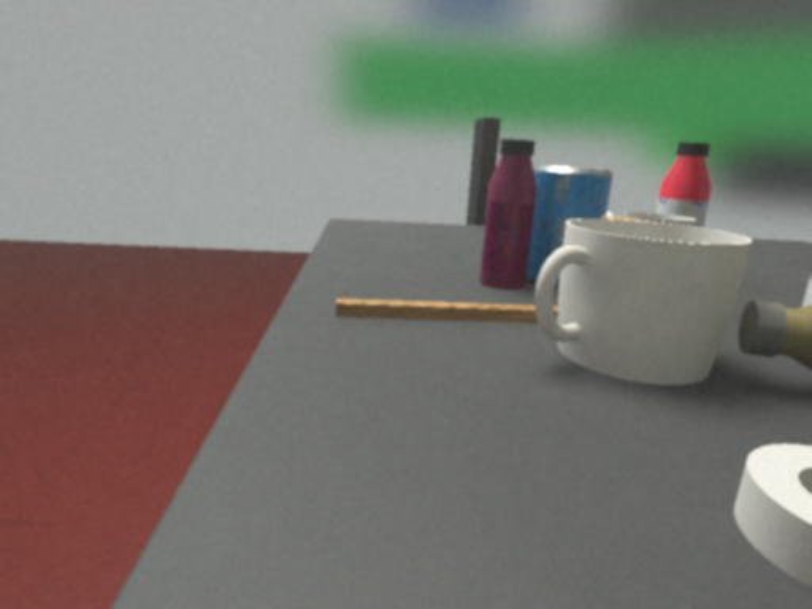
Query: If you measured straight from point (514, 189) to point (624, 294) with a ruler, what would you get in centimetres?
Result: 19.9
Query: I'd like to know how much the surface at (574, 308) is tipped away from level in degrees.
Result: 85
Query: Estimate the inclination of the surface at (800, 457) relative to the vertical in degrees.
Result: 90
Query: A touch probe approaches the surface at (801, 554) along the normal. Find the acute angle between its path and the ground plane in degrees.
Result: 0
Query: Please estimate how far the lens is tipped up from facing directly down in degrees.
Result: 74
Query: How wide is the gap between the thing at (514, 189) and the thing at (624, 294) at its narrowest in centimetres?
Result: 11.1
